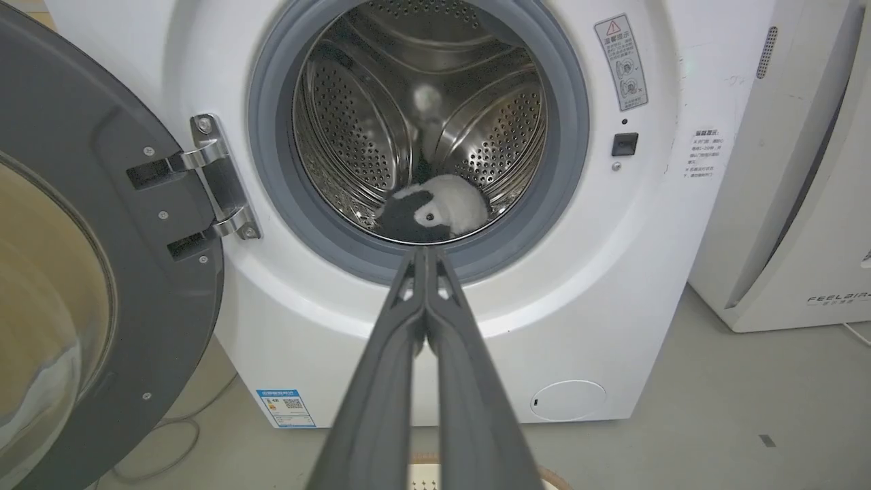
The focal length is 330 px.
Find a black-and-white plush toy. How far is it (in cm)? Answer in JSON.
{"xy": [446, 216], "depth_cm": 46.5}
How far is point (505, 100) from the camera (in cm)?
37.7
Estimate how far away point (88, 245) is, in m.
0.268
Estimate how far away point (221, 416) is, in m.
0.645
